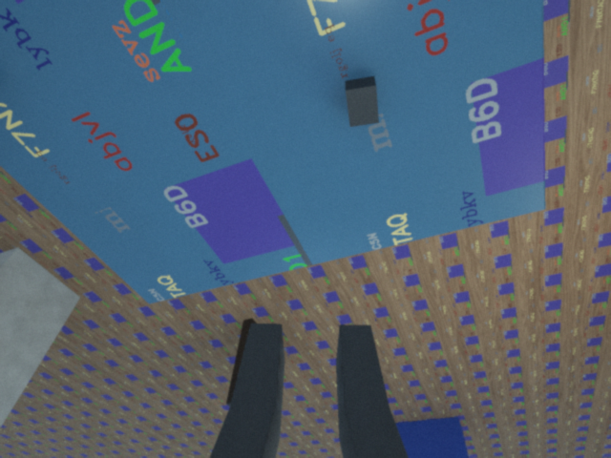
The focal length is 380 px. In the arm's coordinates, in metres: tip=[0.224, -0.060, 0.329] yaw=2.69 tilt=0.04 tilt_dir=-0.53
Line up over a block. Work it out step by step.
Block: at (362, 101)
Where the gripper would land: (326, 43)
Error right in the picture ~ 0.033 m
Error up in the picture ~ -0.040 m
Picture right, in the arm's axes = (cos(yaw), sin(yaw)) = (cos(2.69), sin(2.69)) = (-0.900, 0.436)
Picture up, in the arm's axes = (-sin(yaw), cos(yaw)) = (-0.436, -0.900)
Move = error right * picture right + error up * picture up = 0.033 * (-0.900, 0.436) + (-0.040) * (-0.436, -0.900) = (-0.012, 0.050) m
Goal = tip + move = (0.224, -0.060) + (-0.012, 0.050) = (0.212, -0.010) m
Distance to move = sqrt((-0.012)**2 + 0.050**2) = 0.051 m
Lined up to begin with (within 0.02 m)? 0.051 >= 0.02, so no
